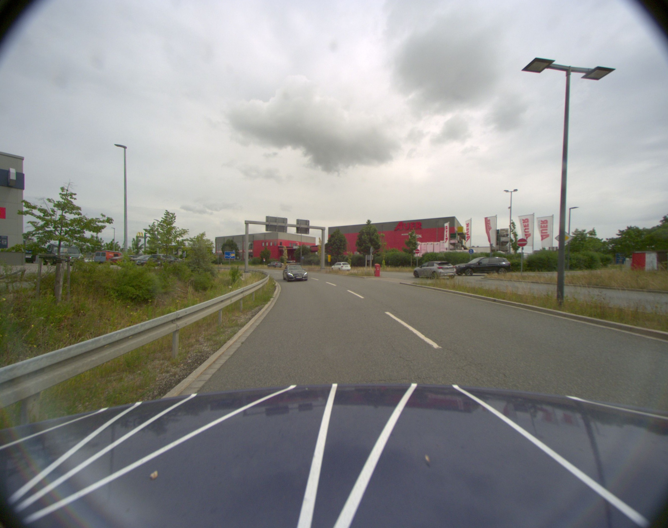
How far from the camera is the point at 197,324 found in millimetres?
4628

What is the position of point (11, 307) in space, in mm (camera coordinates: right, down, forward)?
(-10431, 1321, 7570)

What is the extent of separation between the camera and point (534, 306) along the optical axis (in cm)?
754

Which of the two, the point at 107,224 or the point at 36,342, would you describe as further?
the point at 107,224

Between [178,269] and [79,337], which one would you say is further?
[178,269]

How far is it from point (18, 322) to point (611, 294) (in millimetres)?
21622

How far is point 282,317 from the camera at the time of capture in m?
7.53

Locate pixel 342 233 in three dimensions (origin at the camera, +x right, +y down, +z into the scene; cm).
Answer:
(172, -842, 5958)

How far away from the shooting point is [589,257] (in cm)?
2899

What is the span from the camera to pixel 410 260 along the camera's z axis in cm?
4171

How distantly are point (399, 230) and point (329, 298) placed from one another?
53.0 metres

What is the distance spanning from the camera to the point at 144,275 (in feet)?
41.3

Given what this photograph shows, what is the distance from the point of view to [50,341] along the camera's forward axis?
286 inches

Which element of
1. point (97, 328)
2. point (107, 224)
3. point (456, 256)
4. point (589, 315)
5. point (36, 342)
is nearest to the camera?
point (589, 315)

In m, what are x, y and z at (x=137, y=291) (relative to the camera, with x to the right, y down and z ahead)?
(-10.42, 1.29, 12.34)

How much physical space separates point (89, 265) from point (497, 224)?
37.7 metres

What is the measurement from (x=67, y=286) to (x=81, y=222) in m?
2.74

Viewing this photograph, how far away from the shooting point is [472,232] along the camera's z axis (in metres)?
33.1

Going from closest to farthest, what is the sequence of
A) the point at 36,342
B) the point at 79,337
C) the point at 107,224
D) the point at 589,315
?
the point at 589,315, the point at 36,342, the point at 79,337, the point at 107,224

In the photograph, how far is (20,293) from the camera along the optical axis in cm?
868

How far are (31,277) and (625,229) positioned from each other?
101274mm

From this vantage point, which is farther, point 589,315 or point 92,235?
point 92,235

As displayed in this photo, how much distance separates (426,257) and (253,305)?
3096 cm
